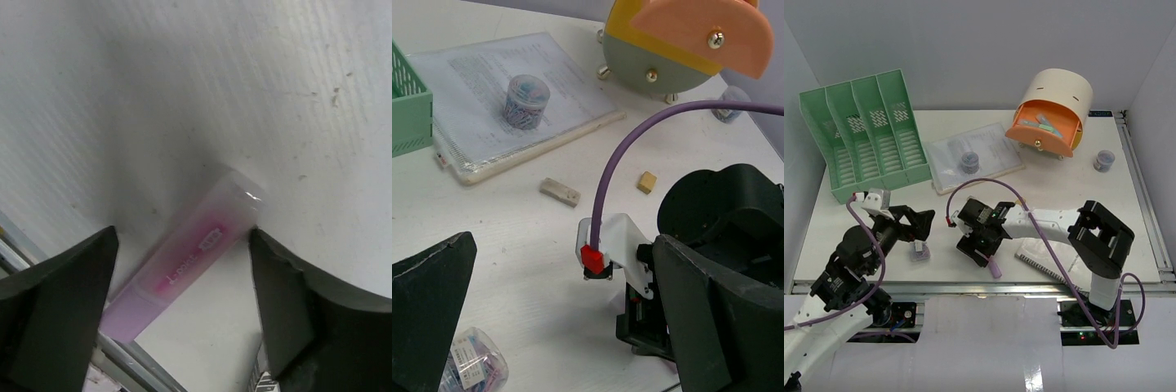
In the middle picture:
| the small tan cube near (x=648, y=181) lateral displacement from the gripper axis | 11.9 cm to the right |
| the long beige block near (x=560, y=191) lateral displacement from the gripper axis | 1.5 cm to the left |
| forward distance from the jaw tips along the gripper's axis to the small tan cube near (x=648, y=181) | 27.2 cm |
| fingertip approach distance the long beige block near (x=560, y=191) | 21.4 cm |
